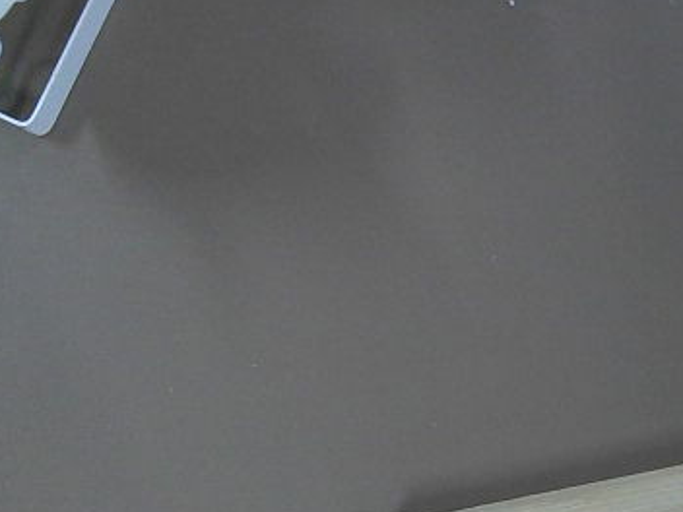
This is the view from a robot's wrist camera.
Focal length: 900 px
what is distance between point (210, 66) and point (39, 334)
Answer in cm. Digits only.
Answer: 12.2
depth from camera for point (107, 125)
Answer in cm. Digits only.
Answer: 36.4
Between point (107, 125) and point (505, 427), how far is it, in cm? Digits only.
Answer: 19.2
How far from the camera would you say point (288, 462) is, in cm? Digits only.
Answer: 33.6
Where along the depth axis is point (210, 66), counting from the camera, in cm? Digits only.
Answer: 36.1
Estimate how far from the lens point (111, 445) is. Answer in cm. Digits only.
Answer: 34.7
What's the camera depth reading for point (505, 427), in cm? Digits only.
Answer: 32.6
